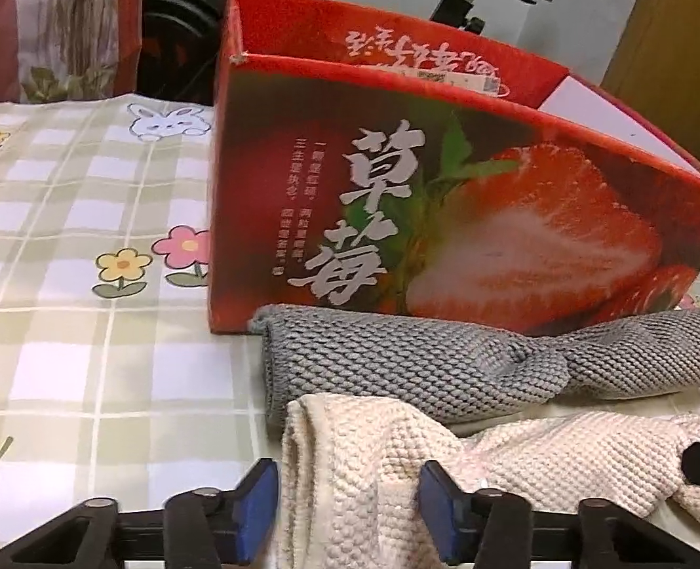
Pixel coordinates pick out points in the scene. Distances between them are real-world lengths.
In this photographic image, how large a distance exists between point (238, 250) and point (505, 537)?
153 millimetres

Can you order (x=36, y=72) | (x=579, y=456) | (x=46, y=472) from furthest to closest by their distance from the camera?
(x=36, y=72)
(x=579, y=456)
(x=46, y=472)

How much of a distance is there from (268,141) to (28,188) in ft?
0.75

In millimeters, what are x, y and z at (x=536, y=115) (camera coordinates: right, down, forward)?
(75, -71, 181)

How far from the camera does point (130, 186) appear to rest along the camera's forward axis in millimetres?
310

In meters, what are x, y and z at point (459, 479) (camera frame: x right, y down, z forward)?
(0.038, 0.066, 0.156)

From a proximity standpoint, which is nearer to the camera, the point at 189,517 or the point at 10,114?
the point at 189,517

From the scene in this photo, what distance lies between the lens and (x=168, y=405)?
0.626 feet

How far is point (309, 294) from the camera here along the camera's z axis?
8.69 inches

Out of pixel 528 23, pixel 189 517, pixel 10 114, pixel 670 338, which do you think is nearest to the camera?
pixel 189 517

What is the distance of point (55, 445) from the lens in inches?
6.38

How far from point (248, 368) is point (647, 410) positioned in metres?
0.24

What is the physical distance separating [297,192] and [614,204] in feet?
0.51

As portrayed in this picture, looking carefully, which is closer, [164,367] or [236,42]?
[236,42]

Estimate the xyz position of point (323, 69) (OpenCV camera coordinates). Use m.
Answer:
(-0.009, -0.074, 0.156)

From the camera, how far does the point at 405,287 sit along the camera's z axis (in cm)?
23.0

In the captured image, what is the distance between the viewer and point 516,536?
0.08 m

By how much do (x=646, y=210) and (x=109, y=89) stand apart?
905 mm

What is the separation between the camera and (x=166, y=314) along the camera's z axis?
230 millimetres

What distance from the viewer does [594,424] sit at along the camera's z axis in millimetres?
198

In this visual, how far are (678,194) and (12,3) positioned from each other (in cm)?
72.5

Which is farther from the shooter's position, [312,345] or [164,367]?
[164,367]

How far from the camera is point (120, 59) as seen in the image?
0.80m
